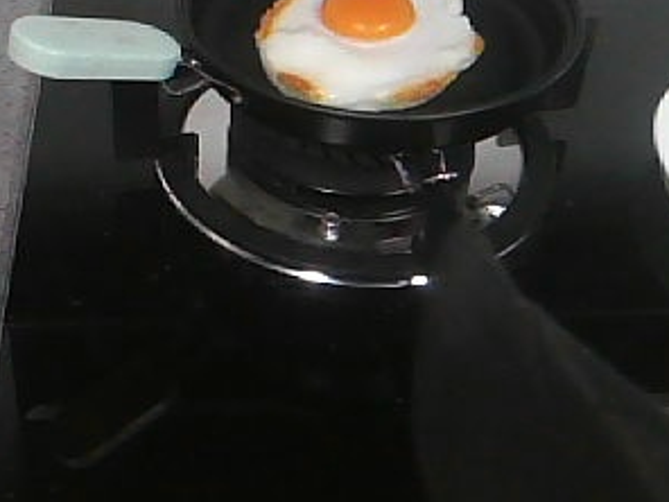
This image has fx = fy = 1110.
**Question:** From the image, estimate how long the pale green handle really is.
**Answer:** Along its longest axis, the pale green handle measures 2.4 inches.

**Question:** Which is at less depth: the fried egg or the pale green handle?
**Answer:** Between the fried egg and the pale green handle, the one that comes first in depth is the pale green handle.

